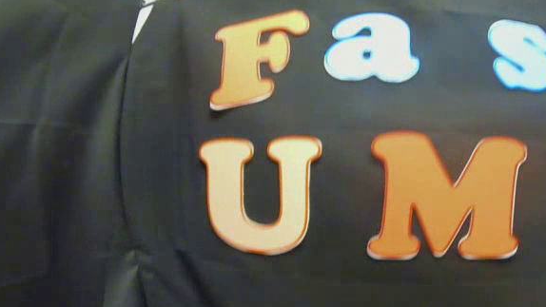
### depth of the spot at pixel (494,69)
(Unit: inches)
Approximately 21.3 inches.

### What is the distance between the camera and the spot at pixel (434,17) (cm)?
62.0 centimetres from the camera.

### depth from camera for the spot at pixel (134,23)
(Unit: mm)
969 millimetres from the camera.

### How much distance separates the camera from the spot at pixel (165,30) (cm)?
Around 94.6 centimetres.

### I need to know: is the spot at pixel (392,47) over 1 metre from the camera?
No

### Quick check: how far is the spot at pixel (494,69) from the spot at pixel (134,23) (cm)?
Approximately 117.9 centimetres.

